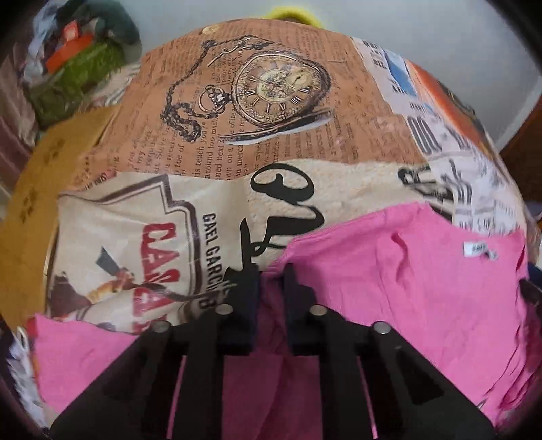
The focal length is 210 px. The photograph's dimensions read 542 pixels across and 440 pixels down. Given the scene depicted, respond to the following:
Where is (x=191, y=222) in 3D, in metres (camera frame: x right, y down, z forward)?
(-0.075, 0.003, 0.184)

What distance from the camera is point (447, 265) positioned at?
0.341ft

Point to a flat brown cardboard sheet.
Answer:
(41, 190)

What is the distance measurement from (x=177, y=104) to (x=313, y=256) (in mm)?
247

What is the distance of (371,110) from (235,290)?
24.0 centimetres

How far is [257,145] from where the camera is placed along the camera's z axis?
21.9 cm

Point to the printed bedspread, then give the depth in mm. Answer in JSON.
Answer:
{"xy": [237, 142], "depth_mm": 221}

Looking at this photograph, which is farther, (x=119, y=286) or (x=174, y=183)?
(x=174, y=183)

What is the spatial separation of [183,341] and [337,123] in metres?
0.225

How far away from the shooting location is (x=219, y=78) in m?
0.241

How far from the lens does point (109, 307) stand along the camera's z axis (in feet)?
0.380

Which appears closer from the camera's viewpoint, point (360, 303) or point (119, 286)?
point (360, 303)

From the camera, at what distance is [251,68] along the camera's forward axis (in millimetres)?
234

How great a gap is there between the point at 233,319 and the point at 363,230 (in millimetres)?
90

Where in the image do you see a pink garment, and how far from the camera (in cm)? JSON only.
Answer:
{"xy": [407, 288], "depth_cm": 10.4}

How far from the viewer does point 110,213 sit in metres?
0.163

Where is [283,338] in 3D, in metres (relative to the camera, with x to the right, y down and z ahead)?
(0.006, 0.065, 0.100)

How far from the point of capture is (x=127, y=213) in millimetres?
170

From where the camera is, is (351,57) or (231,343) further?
(351,57)

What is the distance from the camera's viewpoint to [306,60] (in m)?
0.232
